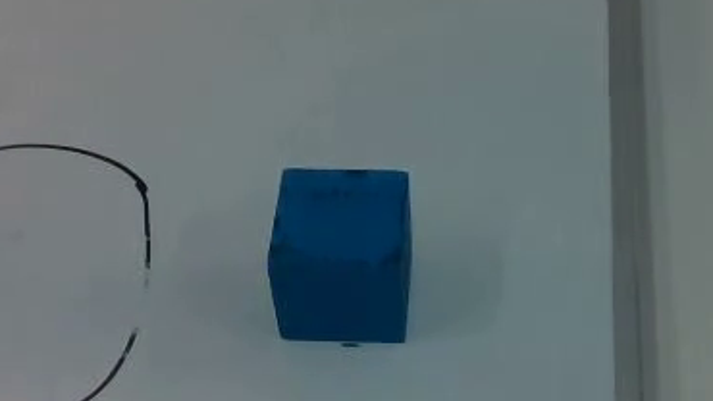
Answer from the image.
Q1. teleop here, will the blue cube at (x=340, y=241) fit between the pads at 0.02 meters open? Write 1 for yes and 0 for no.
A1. 0

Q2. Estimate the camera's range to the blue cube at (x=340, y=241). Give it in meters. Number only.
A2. 0.429

